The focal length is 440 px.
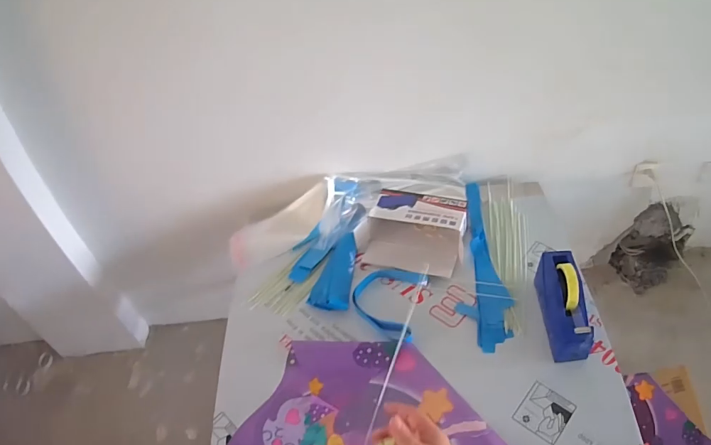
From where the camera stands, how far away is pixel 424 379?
29.12 inches

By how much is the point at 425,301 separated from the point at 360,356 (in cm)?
17.7

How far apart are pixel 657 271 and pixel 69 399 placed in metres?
2.204

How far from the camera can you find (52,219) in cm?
104.0

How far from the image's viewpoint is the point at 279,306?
2.972 feet

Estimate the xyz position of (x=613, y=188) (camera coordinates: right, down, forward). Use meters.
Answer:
(0.743, -0.121, 1.113)

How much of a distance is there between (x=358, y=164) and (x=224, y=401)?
62.4cm

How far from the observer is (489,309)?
2.655 feet

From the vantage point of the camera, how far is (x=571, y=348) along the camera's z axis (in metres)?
0.688

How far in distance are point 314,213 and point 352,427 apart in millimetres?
526

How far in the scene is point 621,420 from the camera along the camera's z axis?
0.598m

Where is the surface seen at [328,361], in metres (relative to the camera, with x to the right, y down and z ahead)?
(-0.052, 0.257, 0.783)

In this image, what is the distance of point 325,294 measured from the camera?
0.886m

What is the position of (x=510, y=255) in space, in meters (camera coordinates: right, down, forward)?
(0.338, 0.068, 0.913)

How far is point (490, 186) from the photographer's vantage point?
42.66 inches

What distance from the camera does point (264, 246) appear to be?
1.004 metres
